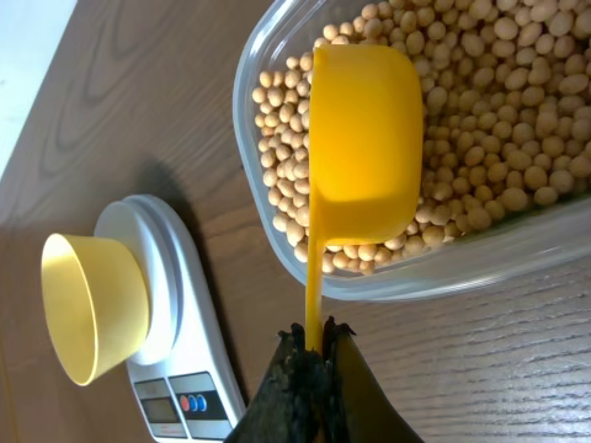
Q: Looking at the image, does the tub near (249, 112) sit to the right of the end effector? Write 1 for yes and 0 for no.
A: 0
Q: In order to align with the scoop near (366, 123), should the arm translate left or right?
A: right
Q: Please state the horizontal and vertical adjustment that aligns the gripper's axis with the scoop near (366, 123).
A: 1.6 cm to the right, then 5.1 cm up
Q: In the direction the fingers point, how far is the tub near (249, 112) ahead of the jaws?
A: 9.8 cm
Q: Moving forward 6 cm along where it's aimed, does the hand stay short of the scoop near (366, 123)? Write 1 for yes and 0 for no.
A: 0
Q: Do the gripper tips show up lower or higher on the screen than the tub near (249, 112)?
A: lower
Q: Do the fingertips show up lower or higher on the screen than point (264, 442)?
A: higher
